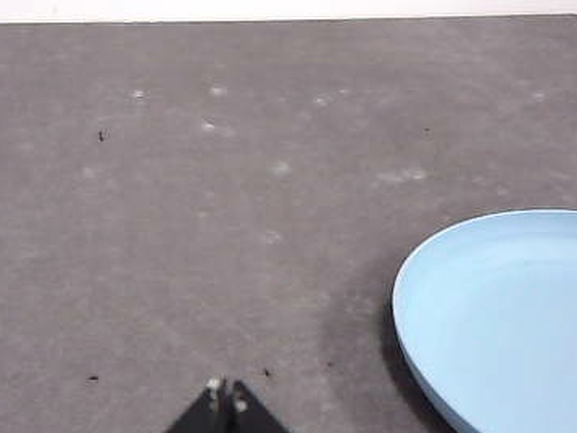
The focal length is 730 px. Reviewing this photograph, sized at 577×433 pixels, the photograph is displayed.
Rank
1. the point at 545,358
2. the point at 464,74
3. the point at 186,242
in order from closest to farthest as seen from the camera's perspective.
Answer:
the point at 545,358, the point at 186,242, the point at 464,74

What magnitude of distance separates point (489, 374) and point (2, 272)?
0.767 feet

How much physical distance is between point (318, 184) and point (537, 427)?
21.7 centimetres

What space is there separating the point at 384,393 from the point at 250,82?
37.1 centimetres

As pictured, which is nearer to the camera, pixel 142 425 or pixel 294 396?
pixel 142 425

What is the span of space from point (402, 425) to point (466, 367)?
44 mm

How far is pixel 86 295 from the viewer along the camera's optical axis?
34.5cm

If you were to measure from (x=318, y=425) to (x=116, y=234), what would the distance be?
0.170 m

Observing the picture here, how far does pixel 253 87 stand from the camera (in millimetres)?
606

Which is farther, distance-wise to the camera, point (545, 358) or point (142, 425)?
point (545, 358)

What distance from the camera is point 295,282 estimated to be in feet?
1.210

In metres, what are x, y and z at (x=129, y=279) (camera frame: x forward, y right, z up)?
(0.360, -0.079, -0.031)

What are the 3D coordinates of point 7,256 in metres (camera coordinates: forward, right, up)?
(0.368, -0.145, -0.021)

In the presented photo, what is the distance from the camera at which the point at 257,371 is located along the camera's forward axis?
0.308m

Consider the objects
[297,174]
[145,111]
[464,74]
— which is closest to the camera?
[297,174]

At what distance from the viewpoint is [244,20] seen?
0.774 meters

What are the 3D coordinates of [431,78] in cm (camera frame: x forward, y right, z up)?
(64.8, 12.1, 11.8)

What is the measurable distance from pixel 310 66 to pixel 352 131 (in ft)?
0.455

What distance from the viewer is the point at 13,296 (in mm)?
339

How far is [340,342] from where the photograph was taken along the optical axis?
0.330 metres

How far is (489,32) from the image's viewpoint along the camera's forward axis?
77.4cm

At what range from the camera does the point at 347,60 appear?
68.1 centimetres

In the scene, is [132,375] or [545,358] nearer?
[132,375]
